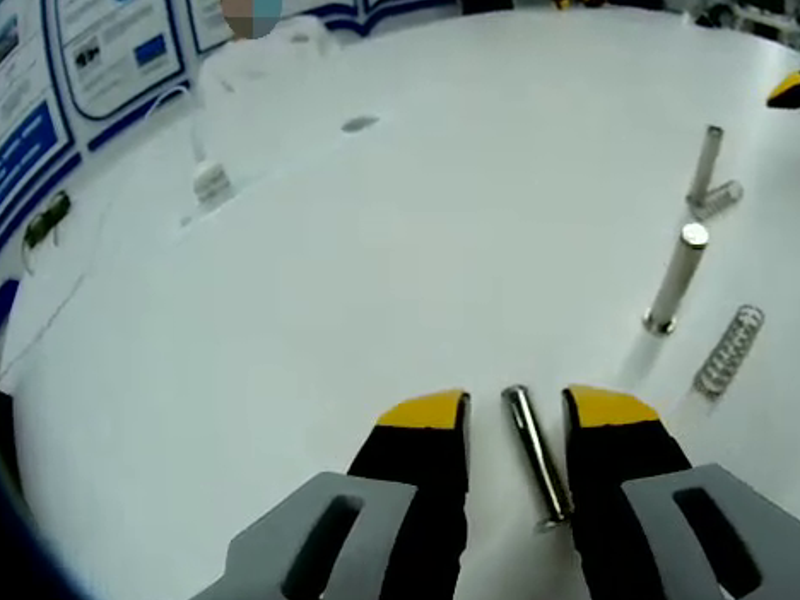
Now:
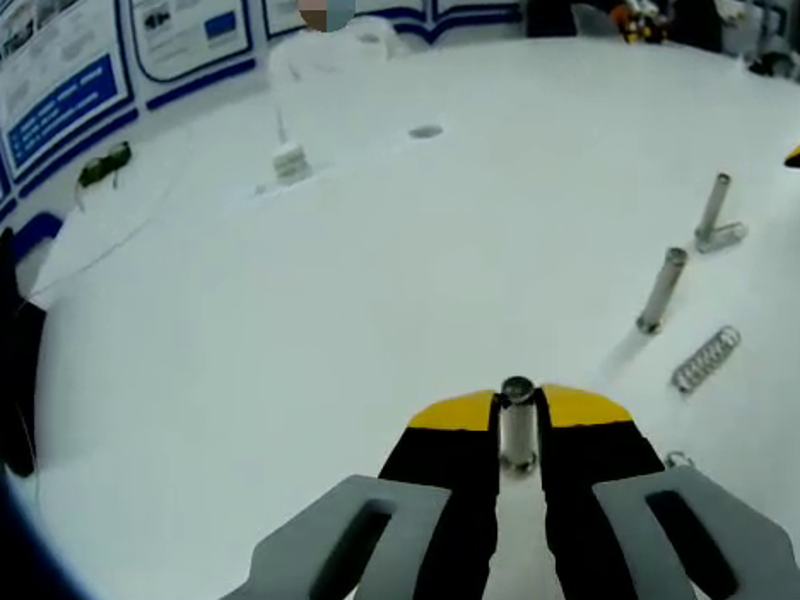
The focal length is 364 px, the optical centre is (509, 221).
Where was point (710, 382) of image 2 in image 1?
[739, 374]
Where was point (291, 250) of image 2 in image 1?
[221, 288]
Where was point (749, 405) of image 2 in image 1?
[787, 395]
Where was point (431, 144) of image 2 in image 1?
[367, 136]
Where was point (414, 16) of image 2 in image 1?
[345, 11]
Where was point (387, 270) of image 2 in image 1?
[327, 299]
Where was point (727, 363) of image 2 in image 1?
[754, 347]
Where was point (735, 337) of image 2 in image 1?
[758, 316]
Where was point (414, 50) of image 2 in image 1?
[345, 43]
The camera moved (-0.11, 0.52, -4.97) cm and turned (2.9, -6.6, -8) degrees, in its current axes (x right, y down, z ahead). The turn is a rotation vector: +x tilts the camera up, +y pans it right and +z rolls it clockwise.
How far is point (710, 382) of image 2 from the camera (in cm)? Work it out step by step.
In image 1: (739, 374)
Lens distortion: too large to triangulate
Estimated depth ≈ 16.8 cm
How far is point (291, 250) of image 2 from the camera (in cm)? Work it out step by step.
In image 1: (221, 288)
Lens distortion: too large to triangulate
Estimated depth ≈ 25.1 cm
